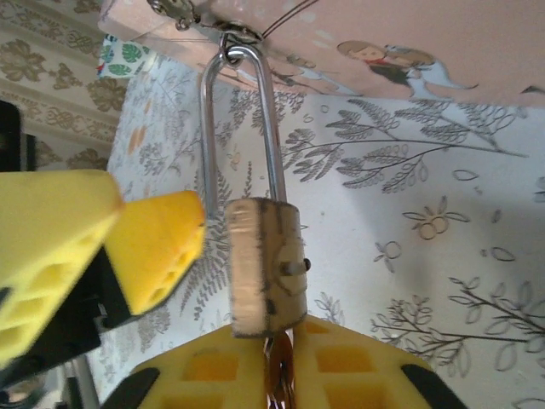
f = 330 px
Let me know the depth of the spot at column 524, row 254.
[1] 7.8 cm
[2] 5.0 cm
[1] 7.8 cm
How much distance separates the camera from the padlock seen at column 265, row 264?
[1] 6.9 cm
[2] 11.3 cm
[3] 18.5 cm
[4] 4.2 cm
[1] 6.9 cm
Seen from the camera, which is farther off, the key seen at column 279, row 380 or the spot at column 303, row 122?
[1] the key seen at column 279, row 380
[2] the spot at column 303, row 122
[2] the spot at column 303, row 122
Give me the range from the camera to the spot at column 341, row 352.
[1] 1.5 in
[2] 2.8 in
[2] 2.8 in
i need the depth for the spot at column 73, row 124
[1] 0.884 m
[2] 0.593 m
[2] 0.593 m
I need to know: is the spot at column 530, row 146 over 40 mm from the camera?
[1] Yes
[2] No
[1] Yes
